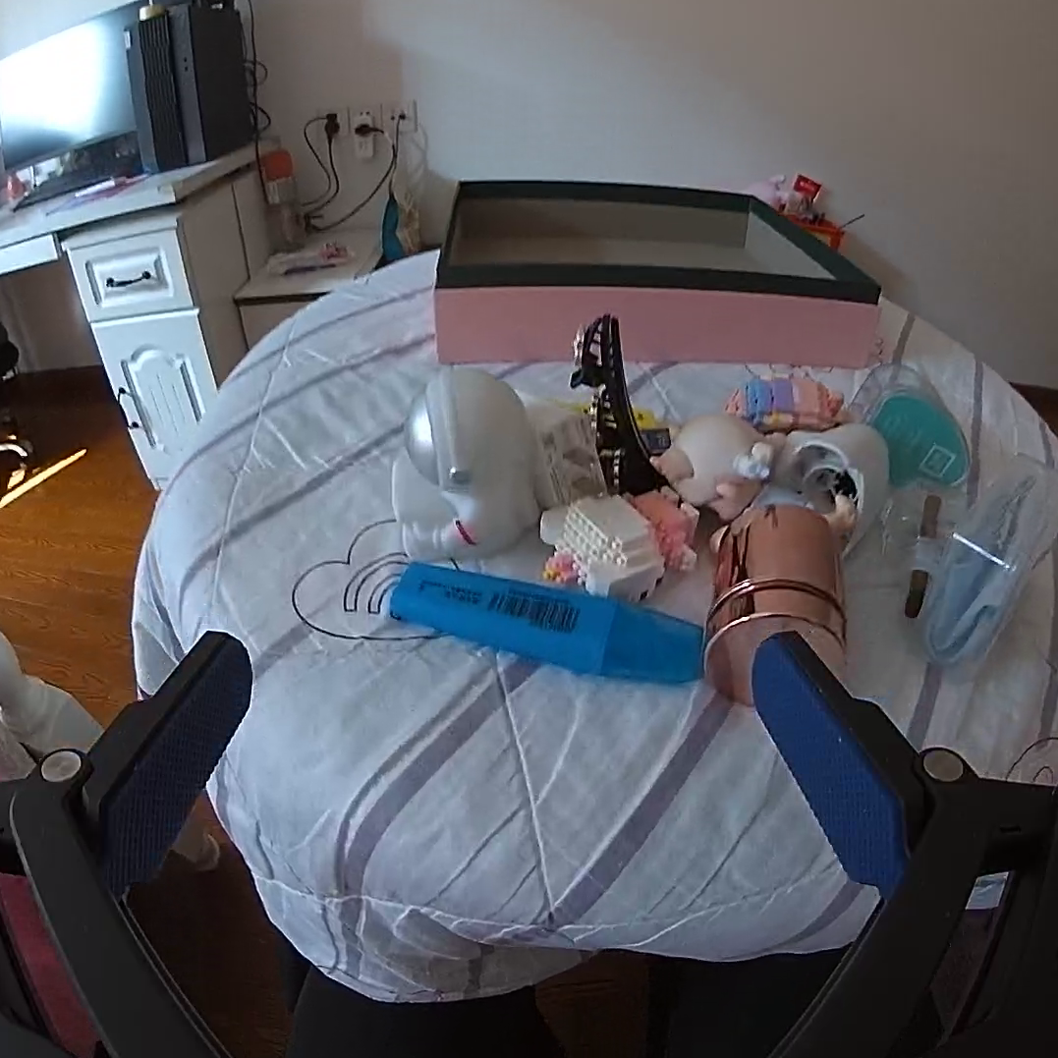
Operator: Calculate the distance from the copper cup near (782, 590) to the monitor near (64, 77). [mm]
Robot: 1836 mm.
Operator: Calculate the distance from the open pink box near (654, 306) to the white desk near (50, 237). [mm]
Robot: 1239 mm.
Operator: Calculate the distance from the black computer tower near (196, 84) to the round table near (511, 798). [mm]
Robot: 1358 mm.
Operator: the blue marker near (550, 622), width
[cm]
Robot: 2.6 cm.
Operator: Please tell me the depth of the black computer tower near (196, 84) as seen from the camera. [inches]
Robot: 38.2 in.
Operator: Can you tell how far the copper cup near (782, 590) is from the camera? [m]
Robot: 0.160 m.
